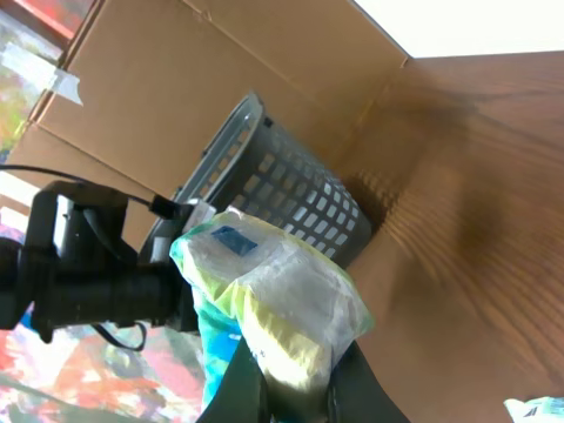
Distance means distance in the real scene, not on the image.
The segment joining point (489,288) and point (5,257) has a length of 487 mm.
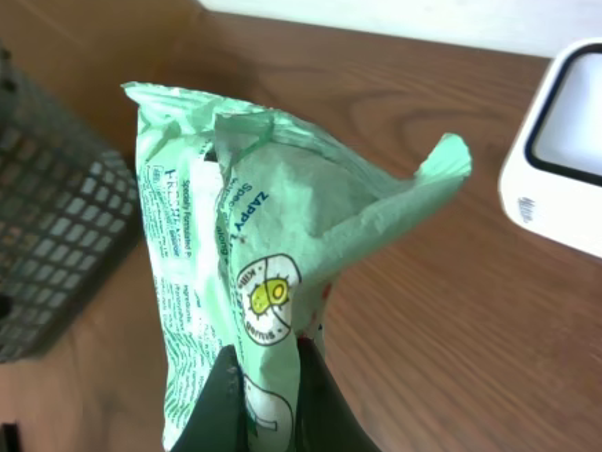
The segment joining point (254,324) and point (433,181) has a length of 47 mm.
